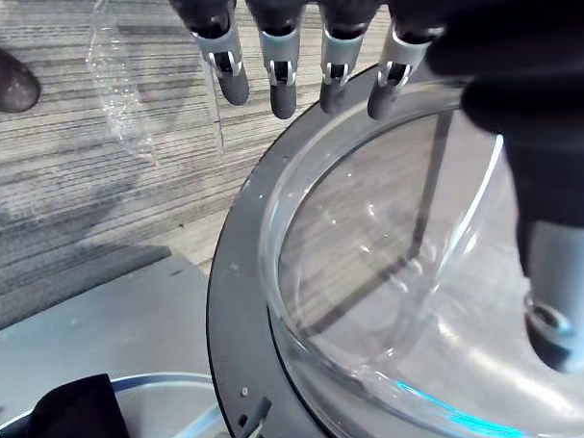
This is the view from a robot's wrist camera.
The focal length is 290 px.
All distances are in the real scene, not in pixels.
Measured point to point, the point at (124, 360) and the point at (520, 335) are 375 mm apart.
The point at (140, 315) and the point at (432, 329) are 355 mm apart.
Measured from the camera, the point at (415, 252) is 254 mm away.
